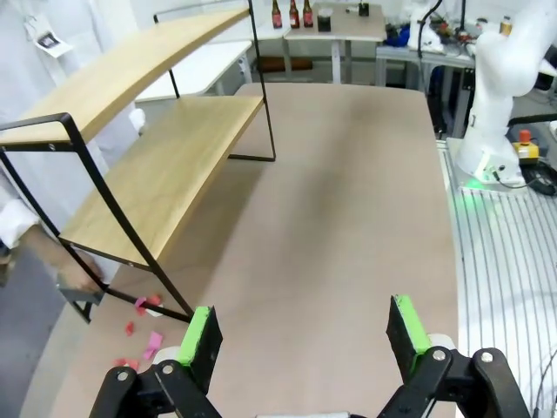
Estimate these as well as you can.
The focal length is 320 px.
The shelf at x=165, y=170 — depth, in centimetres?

46.8 centimetres

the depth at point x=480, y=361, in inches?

3.1 inches

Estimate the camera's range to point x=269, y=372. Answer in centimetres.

39.9 centimetres

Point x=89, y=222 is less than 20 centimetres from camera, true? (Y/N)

N

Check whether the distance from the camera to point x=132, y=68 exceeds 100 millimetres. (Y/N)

Y

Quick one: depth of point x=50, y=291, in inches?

58.6 inches

